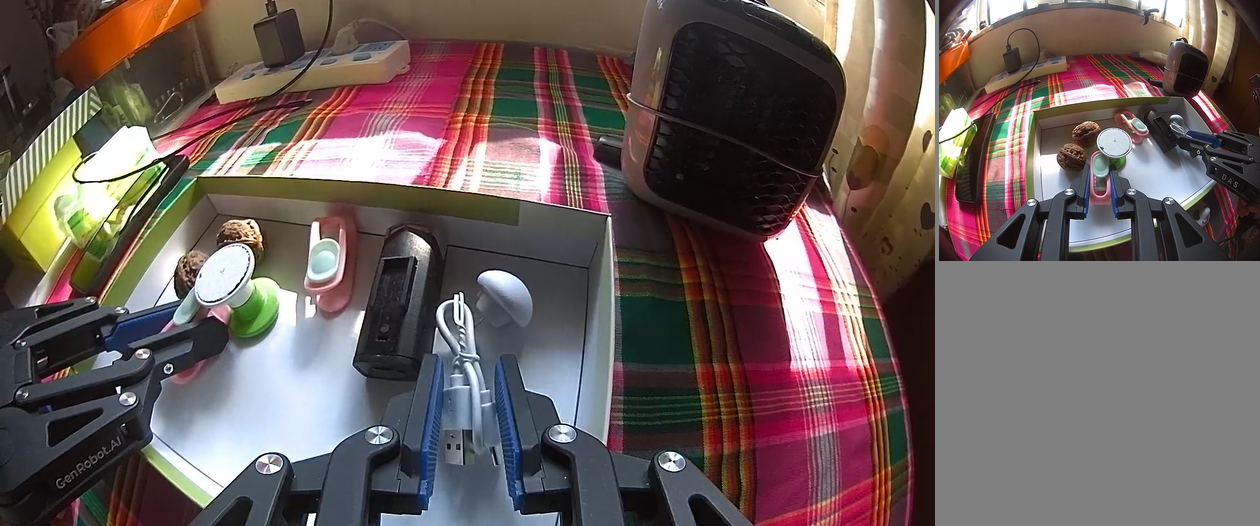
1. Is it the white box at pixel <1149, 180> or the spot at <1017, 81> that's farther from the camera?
the spot at <1017, 81>
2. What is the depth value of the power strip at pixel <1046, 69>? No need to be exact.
around 261 millimeters
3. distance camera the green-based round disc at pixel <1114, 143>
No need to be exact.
around 116 millimeters
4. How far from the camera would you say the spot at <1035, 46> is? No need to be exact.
around 292 millimeters
